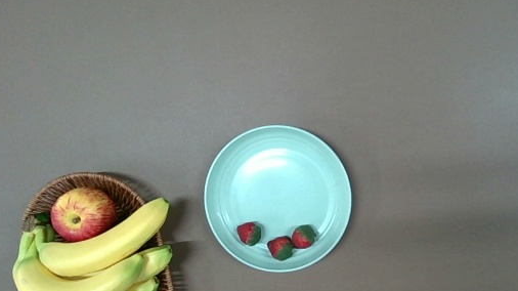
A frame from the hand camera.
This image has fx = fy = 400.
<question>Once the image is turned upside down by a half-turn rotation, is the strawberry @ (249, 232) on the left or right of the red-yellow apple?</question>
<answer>Left.</answer>
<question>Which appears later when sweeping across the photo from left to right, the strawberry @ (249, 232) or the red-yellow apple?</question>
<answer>The strawberry.</answer>
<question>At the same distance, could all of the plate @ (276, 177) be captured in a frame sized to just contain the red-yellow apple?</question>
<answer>No.</answer>
